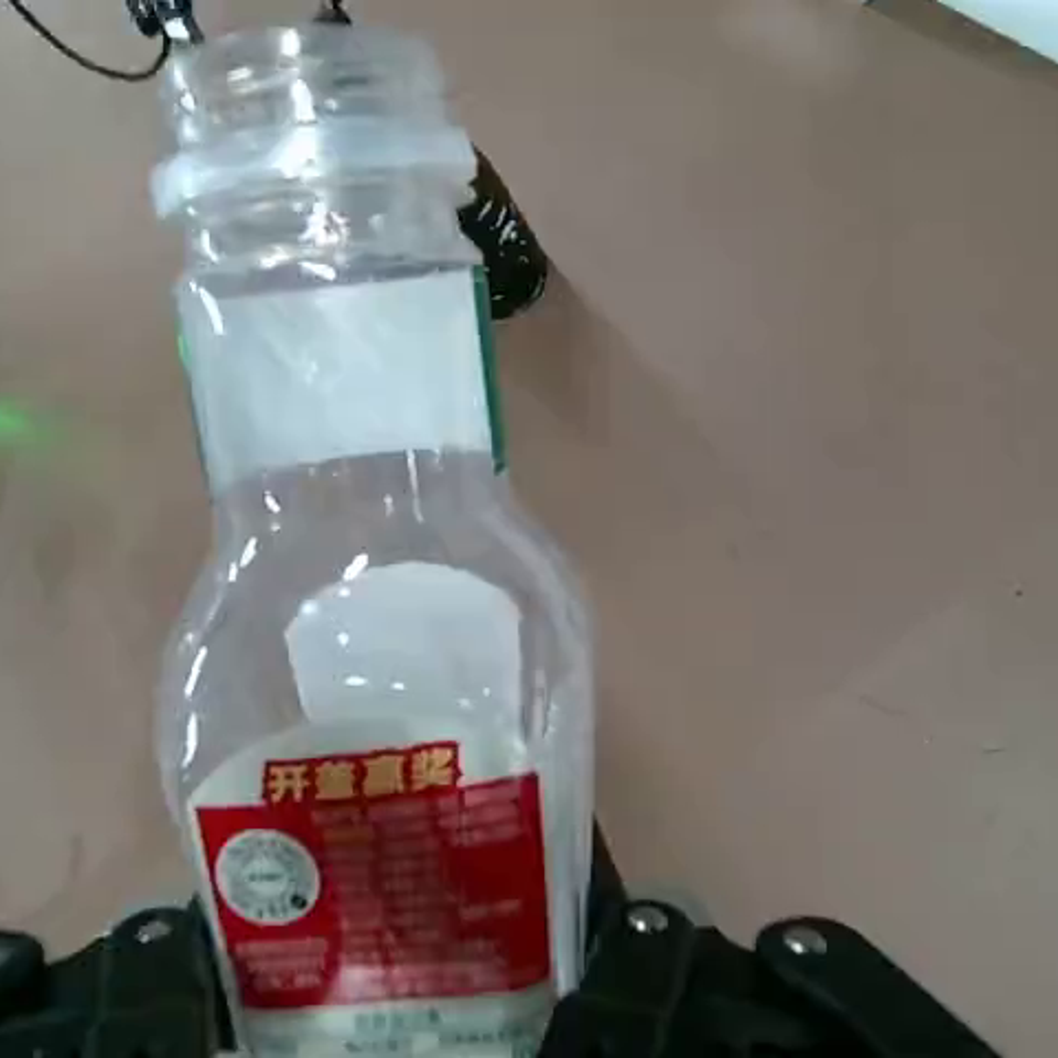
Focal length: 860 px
Edge to edge, the red-and-white label spans 1.6 inches.
The straight-line distance between the bottle at (373, 726) and the red-and-white label at (378, 880) is 0.8 inches.
